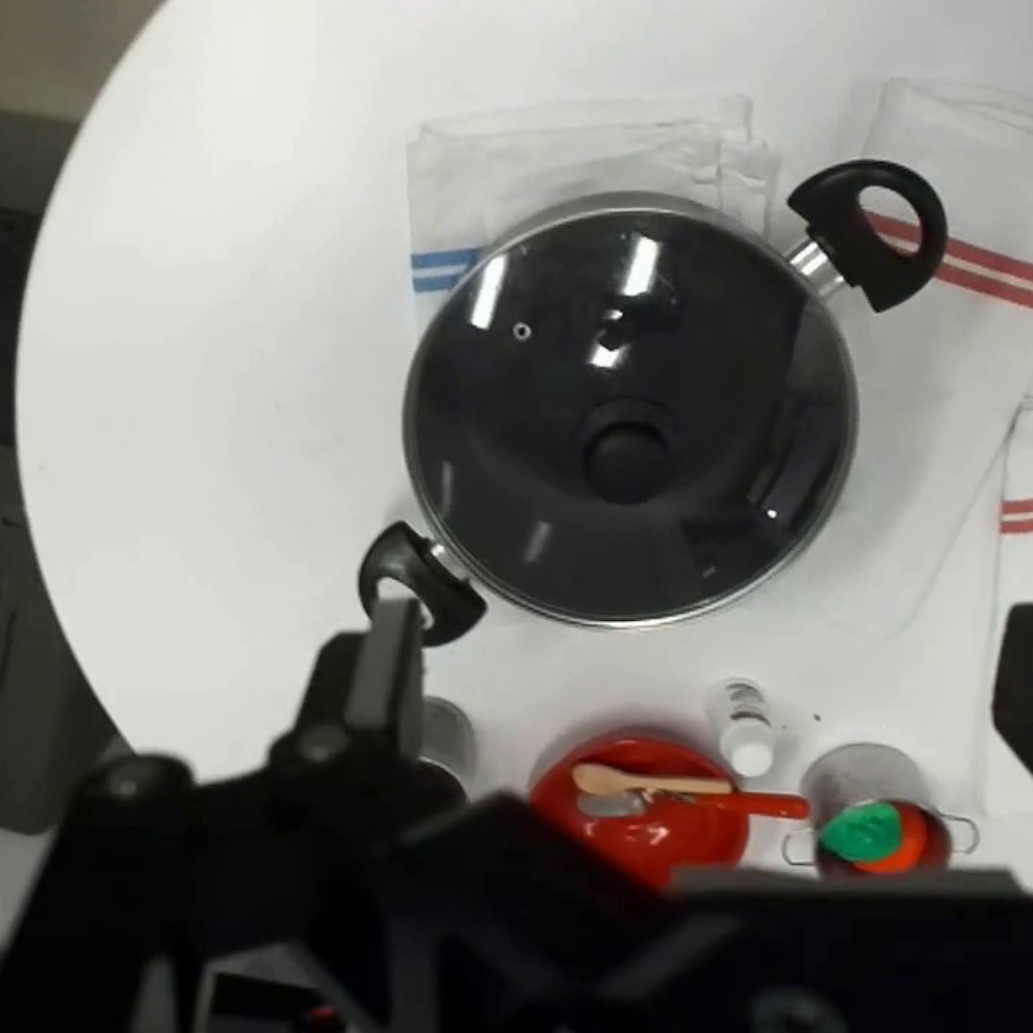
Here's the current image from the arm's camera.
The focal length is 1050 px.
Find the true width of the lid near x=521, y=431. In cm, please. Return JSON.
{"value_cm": 24.2}
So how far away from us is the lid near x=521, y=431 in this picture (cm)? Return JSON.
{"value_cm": 59.7}
